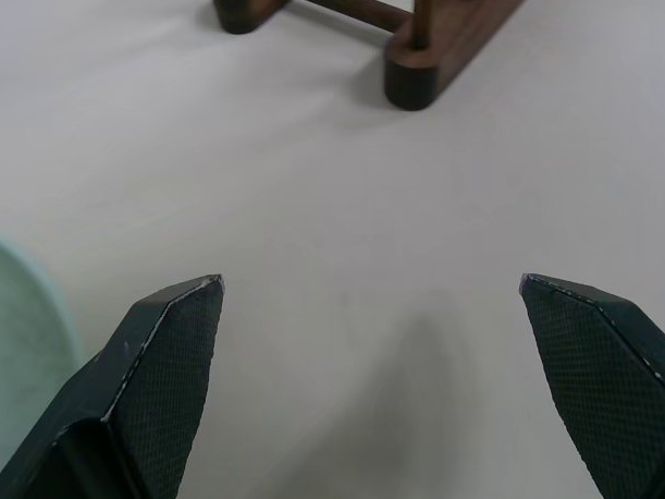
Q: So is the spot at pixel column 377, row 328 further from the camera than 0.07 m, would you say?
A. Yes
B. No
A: A. Yes
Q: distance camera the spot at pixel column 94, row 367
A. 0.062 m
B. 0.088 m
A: A. 0.062 m
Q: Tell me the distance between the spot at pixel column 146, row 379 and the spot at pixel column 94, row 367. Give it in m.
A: 0.008 m
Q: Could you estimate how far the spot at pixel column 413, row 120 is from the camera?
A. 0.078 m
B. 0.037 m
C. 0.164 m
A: C. 0.164 m
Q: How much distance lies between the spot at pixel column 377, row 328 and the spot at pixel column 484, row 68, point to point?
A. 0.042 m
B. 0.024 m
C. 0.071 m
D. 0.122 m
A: D. 0.122 m
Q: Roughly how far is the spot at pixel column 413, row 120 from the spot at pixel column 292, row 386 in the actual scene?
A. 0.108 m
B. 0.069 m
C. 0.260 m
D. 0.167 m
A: A. 0.108 m
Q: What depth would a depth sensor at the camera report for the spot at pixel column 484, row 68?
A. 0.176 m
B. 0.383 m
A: A. 0.176 m
